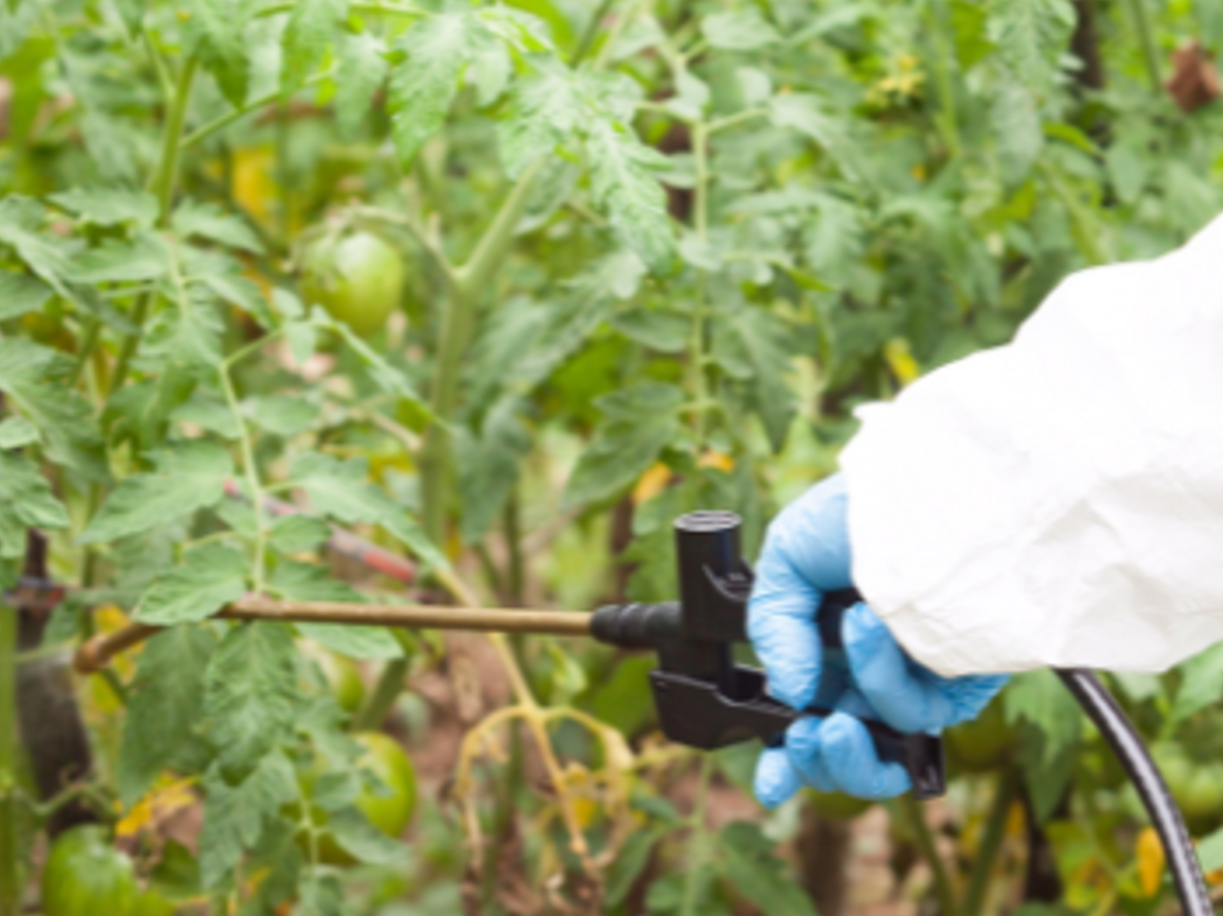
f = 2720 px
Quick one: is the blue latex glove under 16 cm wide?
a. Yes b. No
a
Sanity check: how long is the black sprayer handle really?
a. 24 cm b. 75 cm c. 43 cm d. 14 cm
d
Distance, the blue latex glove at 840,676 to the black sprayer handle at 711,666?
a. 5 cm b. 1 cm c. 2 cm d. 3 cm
a
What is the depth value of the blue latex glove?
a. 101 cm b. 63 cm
a
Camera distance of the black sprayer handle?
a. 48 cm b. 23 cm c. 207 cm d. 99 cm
d
